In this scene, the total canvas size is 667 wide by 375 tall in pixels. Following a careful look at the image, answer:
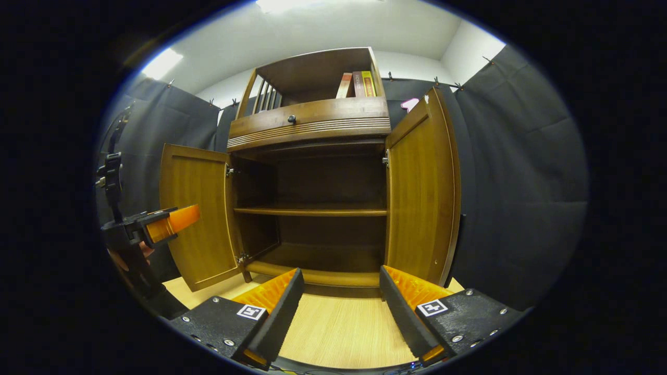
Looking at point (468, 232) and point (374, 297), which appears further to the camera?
point (468, 232)

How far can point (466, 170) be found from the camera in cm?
81.8

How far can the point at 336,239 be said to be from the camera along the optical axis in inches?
34.39

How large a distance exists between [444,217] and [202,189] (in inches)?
24.50

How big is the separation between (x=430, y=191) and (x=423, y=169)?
0.042 m

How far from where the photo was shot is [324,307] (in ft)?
1.472

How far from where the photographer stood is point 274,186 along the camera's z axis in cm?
87.9

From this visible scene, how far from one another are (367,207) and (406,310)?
48.1cm

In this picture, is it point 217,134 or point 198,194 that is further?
point 217,134

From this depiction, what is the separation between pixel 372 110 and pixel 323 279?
2.209 ft

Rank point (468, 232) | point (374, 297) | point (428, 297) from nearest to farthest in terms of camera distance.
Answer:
point (428, 297)
point (374, 297)
point (468, 232)

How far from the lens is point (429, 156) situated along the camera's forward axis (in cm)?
20.3

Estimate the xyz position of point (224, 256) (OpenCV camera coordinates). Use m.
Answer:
(-0.411, 0.275, 0.476)

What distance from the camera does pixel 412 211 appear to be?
27.5 cm

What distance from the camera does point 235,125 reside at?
19.76 inches

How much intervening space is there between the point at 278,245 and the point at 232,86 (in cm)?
180.4

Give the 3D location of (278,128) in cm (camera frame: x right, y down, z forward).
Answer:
(-18.0, -22.7, 47.1)

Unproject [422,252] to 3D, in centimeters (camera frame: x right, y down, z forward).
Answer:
(13.7, 10.9, 21.8)

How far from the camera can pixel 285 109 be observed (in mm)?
470

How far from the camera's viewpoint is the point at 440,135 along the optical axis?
0.160m

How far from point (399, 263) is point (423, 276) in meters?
0.133

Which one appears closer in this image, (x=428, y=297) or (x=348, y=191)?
(x=428, y=297)

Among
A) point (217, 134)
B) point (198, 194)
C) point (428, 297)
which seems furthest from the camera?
point (217, 134)
